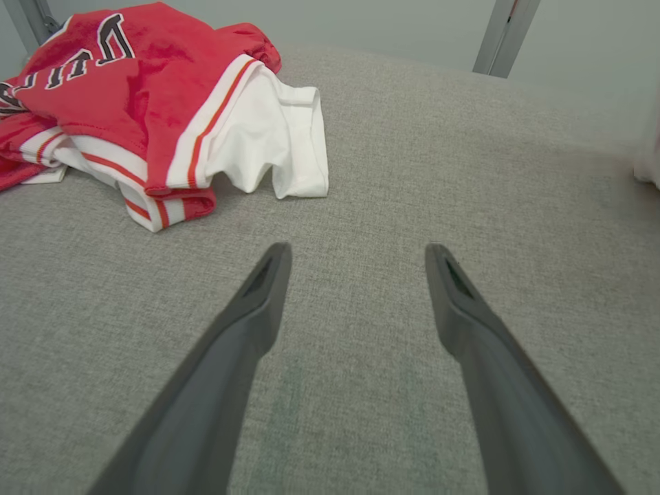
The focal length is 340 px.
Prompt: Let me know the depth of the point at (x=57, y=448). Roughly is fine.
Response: about 5 inches

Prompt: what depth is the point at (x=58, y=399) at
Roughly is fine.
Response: about 5 inches

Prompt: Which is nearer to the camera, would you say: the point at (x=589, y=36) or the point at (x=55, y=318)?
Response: the point at (x=55, y=318)

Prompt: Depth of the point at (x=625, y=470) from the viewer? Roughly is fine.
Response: about 5 inches

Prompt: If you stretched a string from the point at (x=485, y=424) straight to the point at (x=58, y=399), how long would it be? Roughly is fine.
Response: about 6 inches

